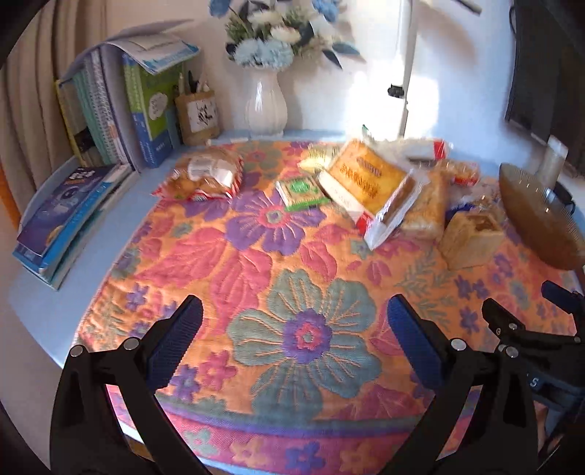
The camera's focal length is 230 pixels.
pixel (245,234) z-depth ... 23.9 cm
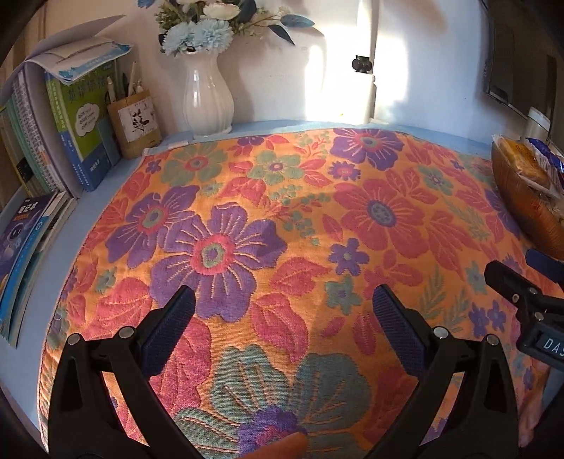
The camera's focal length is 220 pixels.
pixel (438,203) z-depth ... 20.3 cm
